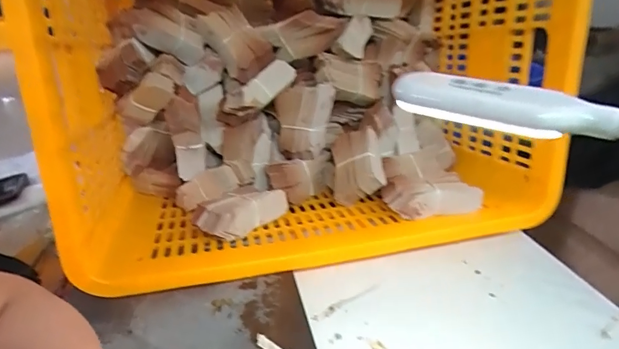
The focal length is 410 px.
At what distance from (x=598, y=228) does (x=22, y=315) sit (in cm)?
156.6

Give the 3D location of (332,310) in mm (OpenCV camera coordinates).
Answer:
(26, 154, 463)

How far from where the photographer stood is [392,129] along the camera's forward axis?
0.682m

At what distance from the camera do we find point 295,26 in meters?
0.638

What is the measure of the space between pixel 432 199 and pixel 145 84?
1.369ft

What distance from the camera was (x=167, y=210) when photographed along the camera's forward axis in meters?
0.618

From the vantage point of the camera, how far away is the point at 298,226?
21.96 inches

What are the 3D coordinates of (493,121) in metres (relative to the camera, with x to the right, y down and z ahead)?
(0.071, -0.020, 0.159)

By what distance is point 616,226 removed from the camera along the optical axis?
1304 mm

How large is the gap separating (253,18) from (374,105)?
27.1 centimetres

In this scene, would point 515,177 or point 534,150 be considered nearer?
point 534,150

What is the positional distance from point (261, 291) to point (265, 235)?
89 mm

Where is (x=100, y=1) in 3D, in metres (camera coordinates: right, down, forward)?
(-0.319, -0.264, 0.631)

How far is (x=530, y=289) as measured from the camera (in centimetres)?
49.3

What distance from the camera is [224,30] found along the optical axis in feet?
2.076

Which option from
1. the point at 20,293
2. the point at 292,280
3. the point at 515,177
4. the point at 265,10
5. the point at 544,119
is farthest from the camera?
the point at 265,10

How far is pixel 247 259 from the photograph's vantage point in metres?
0.481

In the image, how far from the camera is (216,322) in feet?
1.449

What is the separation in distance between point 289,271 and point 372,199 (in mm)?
209

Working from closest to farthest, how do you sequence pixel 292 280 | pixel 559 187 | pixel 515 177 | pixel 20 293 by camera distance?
pixel 20 293
pixel 292 280
pixel 559 187
pixel 515 177

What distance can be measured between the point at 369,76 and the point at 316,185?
20.9 centimetres

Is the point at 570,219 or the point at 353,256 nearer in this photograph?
the point at 353,256

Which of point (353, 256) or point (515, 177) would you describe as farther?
point (515, 177)
